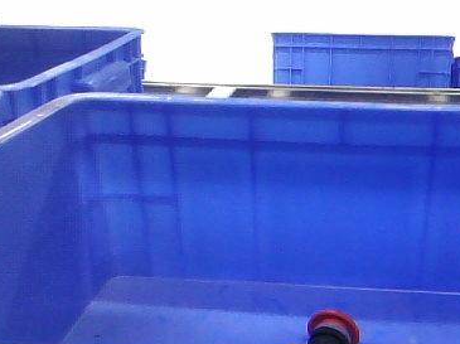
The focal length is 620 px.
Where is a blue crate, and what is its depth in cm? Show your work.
Pixel: (308, 58)
Edges: (273, 58), (452, 62)
Apparent size = sqrt((452 - 273)^2 + (62 - 58)^2) = 179 px
Actual size: about 42.4 cm
Depth = focal length * actual size / apparent size = 620 * 42.4 / 179 = 146.9 cm
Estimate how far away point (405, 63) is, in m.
1.477
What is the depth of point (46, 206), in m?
0.434
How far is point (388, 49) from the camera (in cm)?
147.0
